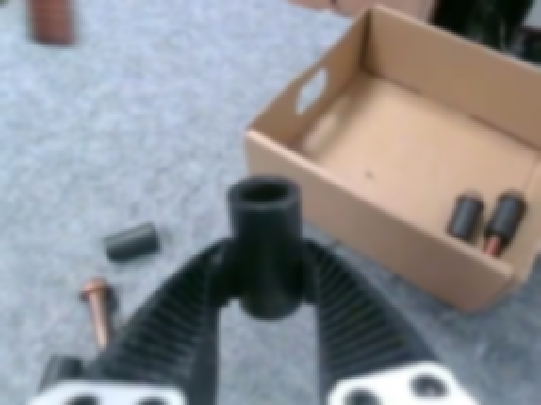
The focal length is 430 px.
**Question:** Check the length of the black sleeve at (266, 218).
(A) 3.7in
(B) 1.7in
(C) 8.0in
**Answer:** (B)

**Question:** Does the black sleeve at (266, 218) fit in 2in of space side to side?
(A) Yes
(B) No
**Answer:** (A)

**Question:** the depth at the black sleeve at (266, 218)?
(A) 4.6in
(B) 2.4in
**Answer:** (A)

